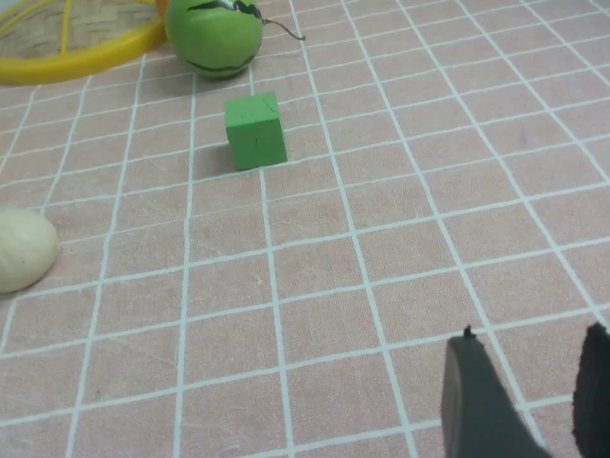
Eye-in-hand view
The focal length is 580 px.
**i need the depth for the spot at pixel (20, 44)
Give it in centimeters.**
54.9 centimeters.

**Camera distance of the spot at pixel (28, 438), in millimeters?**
259 millimeters.

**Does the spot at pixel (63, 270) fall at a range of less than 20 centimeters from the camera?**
No.

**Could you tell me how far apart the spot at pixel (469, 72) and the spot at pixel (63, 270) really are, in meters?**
0.311 meters.

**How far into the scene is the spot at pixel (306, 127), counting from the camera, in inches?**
16.2 inches.

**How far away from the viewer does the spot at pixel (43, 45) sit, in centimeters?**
53.9 centimeters.

